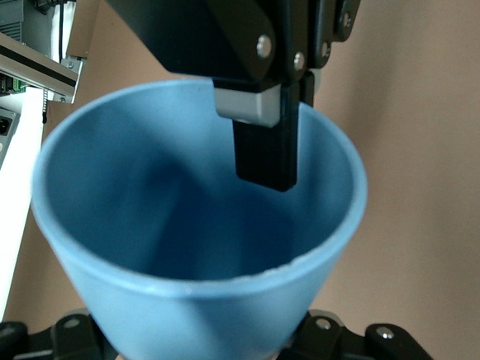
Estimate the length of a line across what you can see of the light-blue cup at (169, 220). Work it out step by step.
Actual span: about 8.3 cm
Edge pixels: (37, 220), (359, 220)
Span in pixels = 359 - 37 = 322 px
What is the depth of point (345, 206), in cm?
9.8
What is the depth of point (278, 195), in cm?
14.1
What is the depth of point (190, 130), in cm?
13.8
